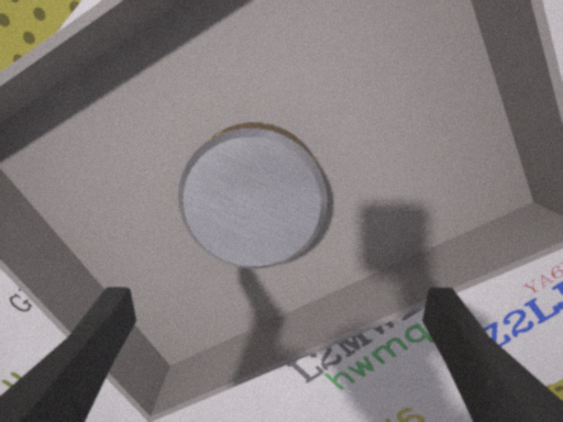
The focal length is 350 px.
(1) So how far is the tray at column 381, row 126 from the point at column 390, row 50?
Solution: approximately 4.3 centimeters
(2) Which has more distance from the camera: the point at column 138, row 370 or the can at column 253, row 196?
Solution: the point at column 138, row 370
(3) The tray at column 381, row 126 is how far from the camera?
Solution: approximately 21.4 centimeters
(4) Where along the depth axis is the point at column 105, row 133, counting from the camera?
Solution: approximately 21.6 centimeters
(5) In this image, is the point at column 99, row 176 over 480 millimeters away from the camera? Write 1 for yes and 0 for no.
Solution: 0
